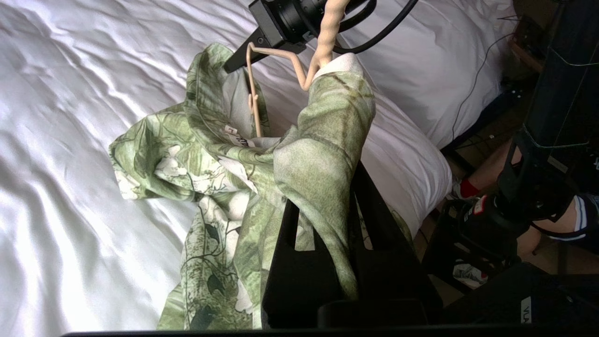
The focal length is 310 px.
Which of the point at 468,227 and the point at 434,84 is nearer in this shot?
the point at 468,227

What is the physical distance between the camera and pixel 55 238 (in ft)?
1.013

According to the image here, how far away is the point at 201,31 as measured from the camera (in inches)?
22.63

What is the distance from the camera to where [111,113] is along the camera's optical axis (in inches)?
16.13

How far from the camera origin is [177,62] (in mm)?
512

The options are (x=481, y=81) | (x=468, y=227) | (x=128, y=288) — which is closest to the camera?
(x=128, y=288)

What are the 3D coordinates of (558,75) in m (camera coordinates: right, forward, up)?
(0.309, 0.350, 0.116)

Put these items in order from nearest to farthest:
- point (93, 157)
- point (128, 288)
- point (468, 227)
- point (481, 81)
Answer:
point (128, 288), point (93, 157), point (468, 227), point (481, 81)

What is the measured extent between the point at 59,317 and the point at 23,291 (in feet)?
0.132

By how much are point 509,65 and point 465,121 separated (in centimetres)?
27.5

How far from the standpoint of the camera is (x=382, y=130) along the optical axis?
63.8cm

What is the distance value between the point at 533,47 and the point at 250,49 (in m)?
1.054

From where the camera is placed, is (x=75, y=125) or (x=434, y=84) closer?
(x=75, y=125)

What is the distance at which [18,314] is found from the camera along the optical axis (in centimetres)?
27.0

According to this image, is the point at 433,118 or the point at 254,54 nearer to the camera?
the point at 254,54

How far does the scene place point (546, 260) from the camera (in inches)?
63.94

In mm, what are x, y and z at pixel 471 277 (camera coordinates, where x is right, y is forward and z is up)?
(300, 511, -178)

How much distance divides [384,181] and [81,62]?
523 mm

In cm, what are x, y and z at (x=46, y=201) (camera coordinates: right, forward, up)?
(-27.0, 32.5, -2.9)

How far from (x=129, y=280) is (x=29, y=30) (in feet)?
1.273

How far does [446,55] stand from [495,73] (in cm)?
22.3

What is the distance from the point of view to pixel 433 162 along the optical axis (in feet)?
2.201

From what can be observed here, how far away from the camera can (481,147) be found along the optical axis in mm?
1606
